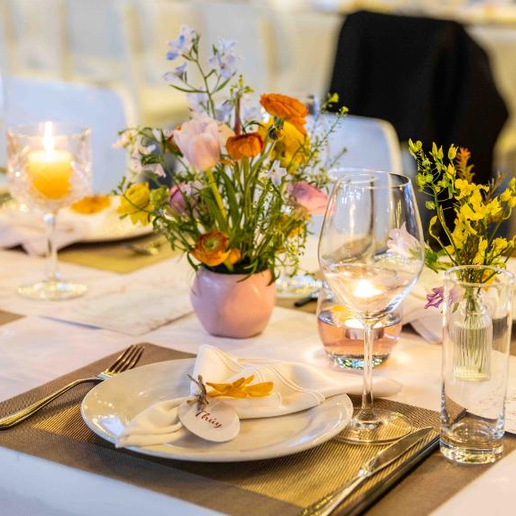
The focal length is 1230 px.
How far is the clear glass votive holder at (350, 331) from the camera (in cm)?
144.3
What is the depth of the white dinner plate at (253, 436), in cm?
122.3
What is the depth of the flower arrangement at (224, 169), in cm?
147.2
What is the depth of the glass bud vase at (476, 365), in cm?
119.5
